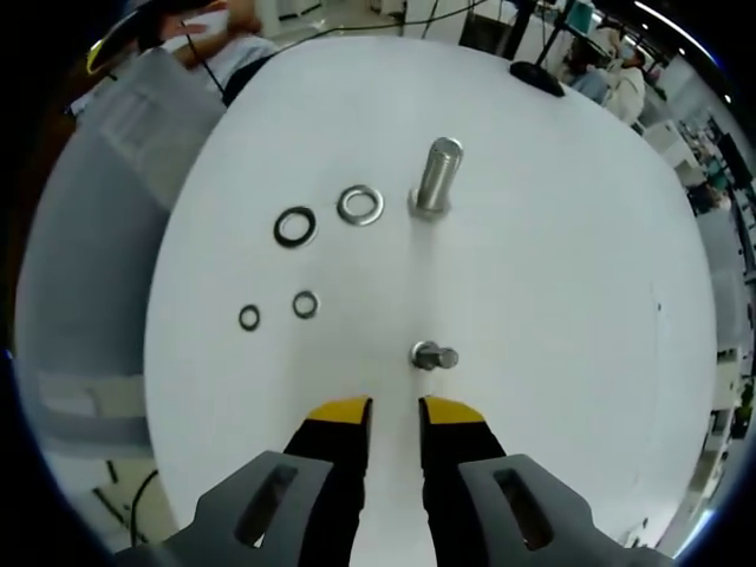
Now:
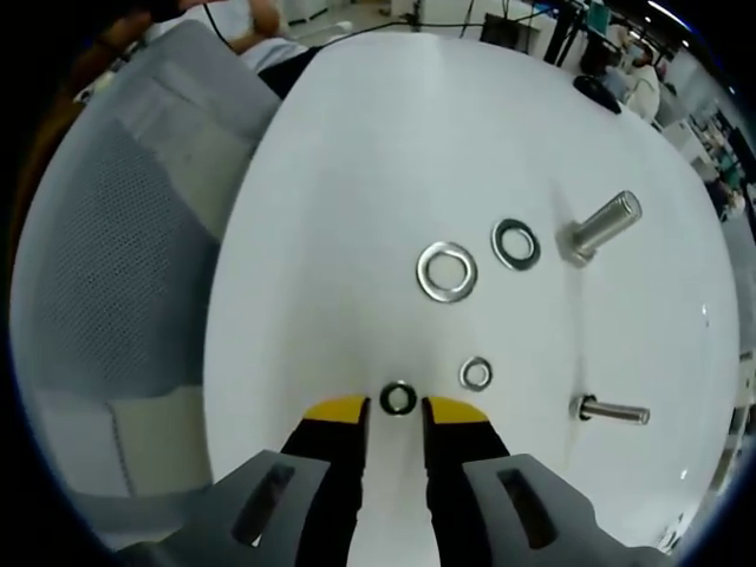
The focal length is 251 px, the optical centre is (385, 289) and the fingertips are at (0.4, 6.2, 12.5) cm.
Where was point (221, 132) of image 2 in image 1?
[181, 136]
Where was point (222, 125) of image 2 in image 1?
[185, 129]
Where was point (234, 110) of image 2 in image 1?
[193, 117]
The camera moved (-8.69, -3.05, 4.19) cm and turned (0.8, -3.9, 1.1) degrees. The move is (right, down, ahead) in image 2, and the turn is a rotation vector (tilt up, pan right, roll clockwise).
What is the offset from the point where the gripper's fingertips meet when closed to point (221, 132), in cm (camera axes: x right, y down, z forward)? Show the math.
In image 1: (181, 136)
Lens distortion: too large to triangulate
Depth by eye ≈ 15.2 cm
Right of the camera ≈ -14.3 cm
Down from the camera ≈ -13.7 cm
From the fingertips = (right, down, depth) - fingertips = (-14.3, -13.7, 15.2) - (0.4, 6.2, 12.5) = (-14.7, -19.9, 2.7) cm
Between the fingers? no
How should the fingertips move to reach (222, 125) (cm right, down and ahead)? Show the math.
In image 1: (185, 129)
Lens distortion: too large to triangulate
Depth by eye ≈ 15.0 cm
Right of the camera ≈ -14.3 cm
Down from the camera ≈ -14.4 cm
From the fingertips = (right, down, depth) - fingertips = (-14.3, -14.4, 15.0) - (0.4, 6.2, 12.5) = (-14.7, -20.6, 2.5) cm
Between the fingers? no
